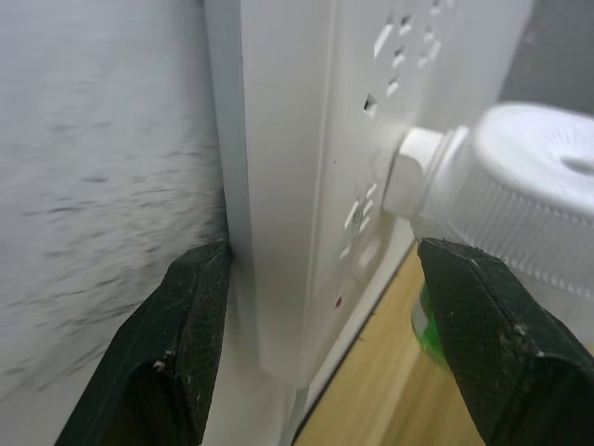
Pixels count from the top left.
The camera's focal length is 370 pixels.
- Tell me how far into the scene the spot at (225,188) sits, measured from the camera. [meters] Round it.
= 0.09
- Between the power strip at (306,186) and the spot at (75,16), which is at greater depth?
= power strip at (306,186)
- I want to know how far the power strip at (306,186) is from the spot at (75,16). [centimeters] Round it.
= 5
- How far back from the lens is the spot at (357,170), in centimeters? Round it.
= 10
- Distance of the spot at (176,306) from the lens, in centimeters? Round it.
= 7
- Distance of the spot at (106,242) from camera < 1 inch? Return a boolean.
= false
